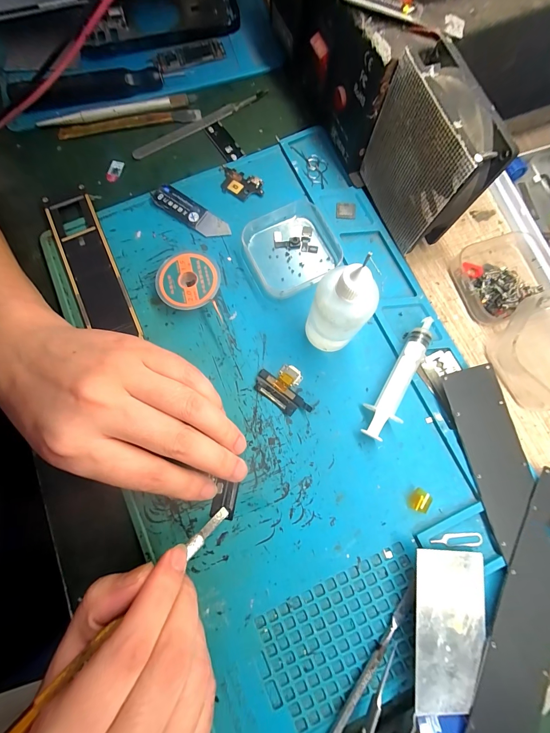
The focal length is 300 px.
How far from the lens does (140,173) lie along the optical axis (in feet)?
0.834

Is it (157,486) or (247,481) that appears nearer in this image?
(157,486)

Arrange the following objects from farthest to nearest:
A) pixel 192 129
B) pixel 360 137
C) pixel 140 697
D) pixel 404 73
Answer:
1. pixel 192 129
2. pixel 360 137
3. pixel 404 73
4. pixel 140 697

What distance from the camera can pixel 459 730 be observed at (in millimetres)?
164

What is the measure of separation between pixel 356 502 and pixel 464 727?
0.122 metres

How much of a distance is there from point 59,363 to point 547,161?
0.387m

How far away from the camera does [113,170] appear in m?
0.252

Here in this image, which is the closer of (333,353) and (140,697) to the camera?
(140,697)

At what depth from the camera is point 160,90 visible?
0.857ft

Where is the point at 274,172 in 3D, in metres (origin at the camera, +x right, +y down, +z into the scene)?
(0.000, -0.160, 0.249)

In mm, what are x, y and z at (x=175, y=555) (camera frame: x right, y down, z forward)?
(-54, 103, 165)

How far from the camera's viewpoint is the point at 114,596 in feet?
0.485

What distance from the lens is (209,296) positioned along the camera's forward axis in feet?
0.703

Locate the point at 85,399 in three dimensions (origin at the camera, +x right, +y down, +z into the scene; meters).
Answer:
(-0.090, 0.016, 0.143)

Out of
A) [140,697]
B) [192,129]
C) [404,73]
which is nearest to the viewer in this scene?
[140,697]

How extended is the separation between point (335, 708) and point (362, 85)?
0.370 m

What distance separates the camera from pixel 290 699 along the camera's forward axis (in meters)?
0.175

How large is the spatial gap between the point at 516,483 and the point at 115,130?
40.7 centimetres

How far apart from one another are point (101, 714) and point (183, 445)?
105 millimetres

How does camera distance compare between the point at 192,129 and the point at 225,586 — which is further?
the point at 192,129

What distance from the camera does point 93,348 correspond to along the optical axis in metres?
0.165

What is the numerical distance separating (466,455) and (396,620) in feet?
0.356

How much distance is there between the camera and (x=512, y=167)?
23.6cm
